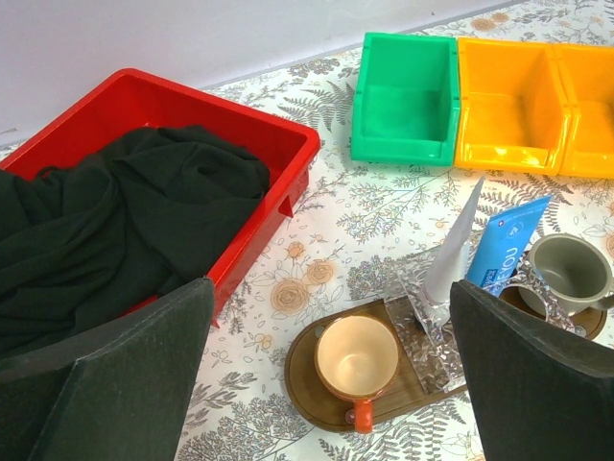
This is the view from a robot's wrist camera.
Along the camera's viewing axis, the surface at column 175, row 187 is 43.2 centimeters out.
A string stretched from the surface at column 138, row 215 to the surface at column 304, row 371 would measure 22.7 centimeters.
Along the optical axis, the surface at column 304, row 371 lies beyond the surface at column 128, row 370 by 26.0 centimeters.
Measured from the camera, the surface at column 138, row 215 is 42.7 centimeters away.
